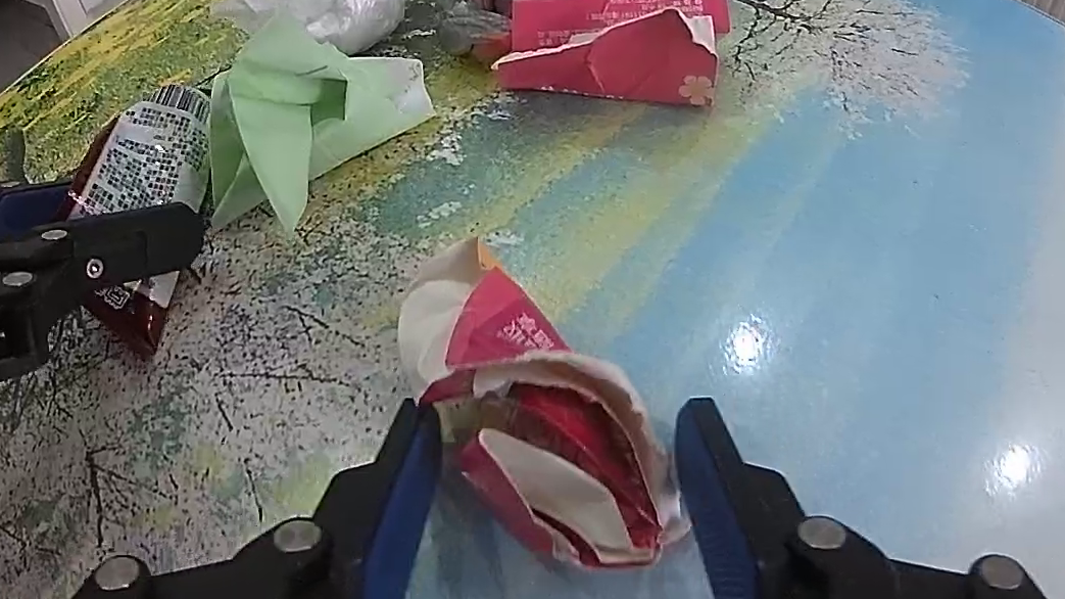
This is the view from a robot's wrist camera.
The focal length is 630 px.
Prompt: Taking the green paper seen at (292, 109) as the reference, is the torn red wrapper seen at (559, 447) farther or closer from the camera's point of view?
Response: Closer

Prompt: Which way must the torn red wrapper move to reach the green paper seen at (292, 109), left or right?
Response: Left

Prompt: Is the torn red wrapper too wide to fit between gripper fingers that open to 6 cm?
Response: No

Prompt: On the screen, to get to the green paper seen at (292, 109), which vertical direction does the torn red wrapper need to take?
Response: Up

